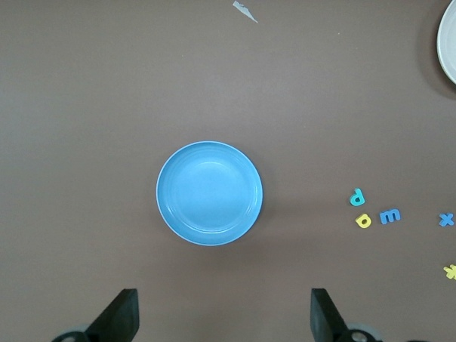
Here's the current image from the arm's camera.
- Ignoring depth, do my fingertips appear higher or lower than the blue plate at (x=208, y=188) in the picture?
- The fingertips are lower in the picture.
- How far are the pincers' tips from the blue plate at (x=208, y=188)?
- Distance is 40 centimetres.
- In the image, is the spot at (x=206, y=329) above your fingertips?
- No.
